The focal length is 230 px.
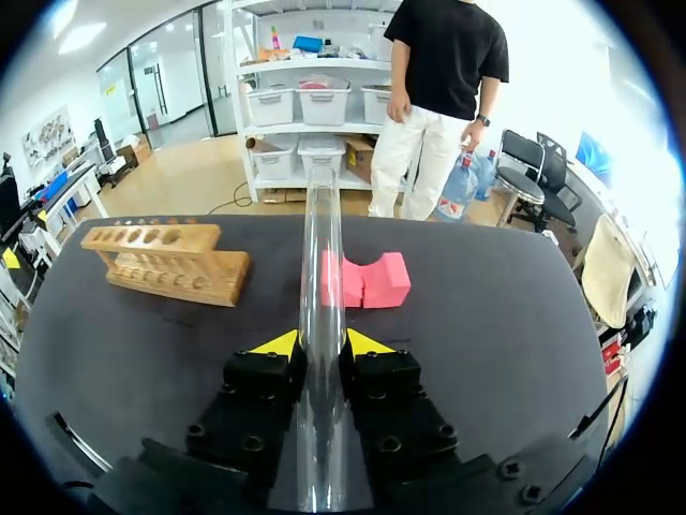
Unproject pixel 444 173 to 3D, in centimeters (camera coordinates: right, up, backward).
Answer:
(54.4, 36.1, -93.1)

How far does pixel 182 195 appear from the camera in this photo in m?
1.781

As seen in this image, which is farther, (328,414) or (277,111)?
(277,111)

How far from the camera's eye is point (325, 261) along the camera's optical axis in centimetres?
12.0

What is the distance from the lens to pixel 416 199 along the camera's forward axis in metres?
1.131

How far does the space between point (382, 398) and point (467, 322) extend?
19.9cm

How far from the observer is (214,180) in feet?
6.301

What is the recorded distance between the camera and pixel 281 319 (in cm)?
21.4

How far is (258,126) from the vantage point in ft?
4.004

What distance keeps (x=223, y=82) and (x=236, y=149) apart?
3.948ft

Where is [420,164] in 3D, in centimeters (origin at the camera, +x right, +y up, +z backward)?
(44.9, 41.7, -99.4)

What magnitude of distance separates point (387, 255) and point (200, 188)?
2.136m

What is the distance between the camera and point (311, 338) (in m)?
0.097

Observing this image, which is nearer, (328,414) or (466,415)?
(328,414)

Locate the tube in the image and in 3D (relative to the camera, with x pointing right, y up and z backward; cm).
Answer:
(319, 259), at (-0.5, -0.5, -12.1)

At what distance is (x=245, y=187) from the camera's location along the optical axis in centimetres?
180.5

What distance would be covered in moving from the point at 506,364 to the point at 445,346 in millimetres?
86

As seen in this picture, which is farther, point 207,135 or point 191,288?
point 207,135
